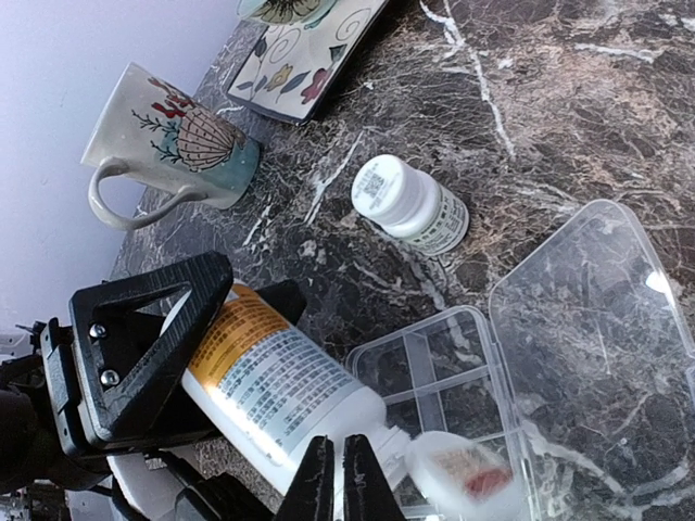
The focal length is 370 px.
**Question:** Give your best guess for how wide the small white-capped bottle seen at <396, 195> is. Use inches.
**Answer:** 1.1 inches

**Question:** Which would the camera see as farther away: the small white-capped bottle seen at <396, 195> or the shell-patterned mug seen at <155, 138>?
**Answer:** The shell-patterned mug

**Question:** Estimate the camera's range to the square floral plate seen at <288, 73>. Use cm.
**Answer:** 31.2 centimetres

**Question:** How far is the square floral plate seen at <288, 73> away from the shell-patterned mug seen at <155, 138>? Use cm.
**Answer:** 14.0 centimetres

